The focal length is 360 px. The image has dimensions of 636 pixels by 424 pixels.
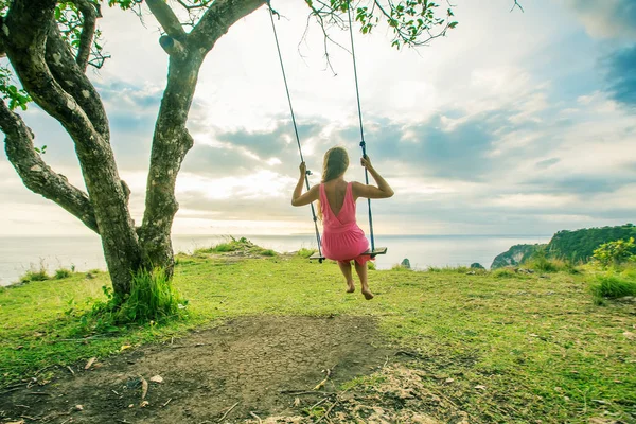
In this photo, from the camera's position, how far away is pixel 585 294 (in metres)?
6.94

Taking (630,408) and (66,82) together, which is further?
(66,82)

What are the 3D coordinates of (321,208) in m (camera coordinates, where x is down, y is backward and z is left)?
(-0.05, -5.23, -0.05)

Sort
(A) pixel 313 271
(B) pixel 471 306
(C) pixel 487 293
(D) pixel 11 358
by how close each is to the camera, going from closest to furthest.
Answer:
1. (D) pixel 11 358
2. (B) pixel 471 306
3. (C) pixel 487 293
4. (A) pixel 313 271

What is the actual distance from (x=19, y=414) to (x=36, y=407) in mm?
125

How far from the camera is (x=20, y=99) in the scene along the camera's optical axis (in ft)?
21.3

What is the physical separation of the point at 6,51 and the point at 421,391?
5363 mm

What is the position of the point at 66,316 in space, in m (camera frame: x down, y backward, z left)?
(1.63, -5.57, 3.93)

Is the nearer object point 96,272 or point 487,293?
point 487,293

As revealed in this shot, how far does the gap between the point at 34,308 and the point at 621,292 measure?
10625 millimetres

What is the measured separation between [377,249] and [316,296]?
2.27m

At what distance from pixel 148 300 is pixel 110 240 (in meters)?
1.06

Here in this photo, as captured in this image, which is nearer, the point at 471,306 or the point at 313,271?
the point at 471,306

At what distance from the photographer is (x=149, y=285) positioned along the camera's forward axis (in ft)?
17.5

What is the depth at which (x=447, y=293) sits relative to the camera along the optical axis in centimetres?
740

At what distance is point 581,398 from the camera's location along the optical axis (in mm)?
3037

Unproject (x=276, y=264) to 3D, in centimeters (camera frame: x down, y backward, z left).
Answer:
(174, -1180, 138)

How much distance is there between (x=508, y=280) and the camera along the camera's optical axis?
346 inches

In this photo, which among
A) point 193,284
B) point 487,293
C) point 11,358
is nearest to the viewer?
point 11,358

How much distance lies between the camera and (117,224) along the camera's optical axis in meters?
5.27

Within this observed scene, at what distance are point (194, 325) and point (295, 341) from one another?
167 centimetres

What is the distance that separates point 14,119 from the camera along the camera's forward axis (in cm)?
503

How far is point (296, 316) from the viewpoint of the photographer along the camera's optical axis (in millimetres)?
5637
